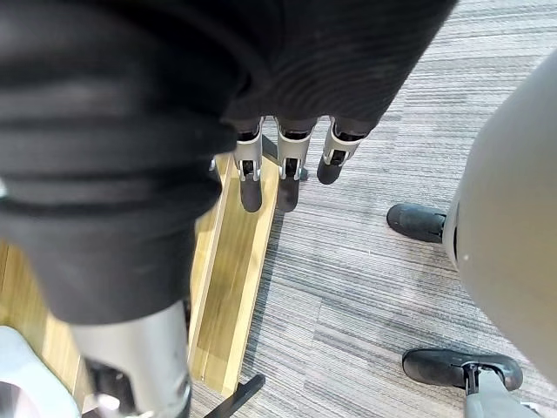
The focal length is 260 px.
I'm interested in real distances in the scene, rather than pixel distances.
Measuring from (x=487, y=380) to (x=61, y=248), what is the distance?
1.841 ft

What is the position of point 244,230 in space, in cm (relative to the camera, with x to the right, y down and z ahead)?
(-6.0, 2.3, 58.3)

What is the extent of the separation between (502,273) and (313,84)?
0.125 m

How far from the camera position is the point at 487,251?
0.432 feet

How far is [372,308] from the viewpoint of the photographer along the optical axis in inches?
21.35

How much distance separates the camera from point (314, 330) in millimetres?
596

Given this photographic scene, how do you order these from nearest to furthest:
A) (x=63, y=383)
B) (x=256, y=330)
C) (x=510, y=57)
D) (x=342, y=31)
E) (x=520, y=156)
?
(x=342, y=31) < (x=520, y=156) < (x=63, y=383) < (x=510, y=57) < (x=256, y=330)

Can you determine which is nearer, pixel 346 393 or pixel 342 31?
pixel 342 31

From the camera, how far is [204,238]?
1.390 feet

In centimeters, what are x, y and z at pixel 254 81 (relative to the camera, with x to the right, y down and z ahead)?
(-0.4, -3.5, 6.6)

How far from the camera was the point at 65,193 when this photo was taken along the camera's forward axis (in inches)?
1.80

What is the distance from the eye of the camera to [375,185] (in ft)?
1.829

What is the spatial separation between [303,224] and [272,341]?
11.71 inches

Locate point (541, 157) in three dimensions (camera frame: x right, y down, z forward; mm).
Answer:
(99, -23, 94)

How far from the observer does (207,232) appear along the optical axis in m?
0.427

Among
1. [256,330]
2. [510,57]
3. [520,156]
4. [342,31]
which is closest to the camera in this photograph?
[342,31]

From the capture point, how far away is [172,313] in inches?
2.43

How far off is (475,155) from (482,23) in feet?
1.807

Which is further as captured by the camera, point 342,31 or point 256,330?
point 256,330

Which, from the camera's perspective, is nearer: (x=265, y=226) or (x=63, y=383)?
(x=63, y=383)

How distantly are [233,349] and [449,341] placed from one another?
42.3 cm

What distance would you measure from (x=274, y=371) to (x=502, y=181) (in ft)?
2.135

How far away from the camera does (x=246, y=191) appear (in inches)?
6.62
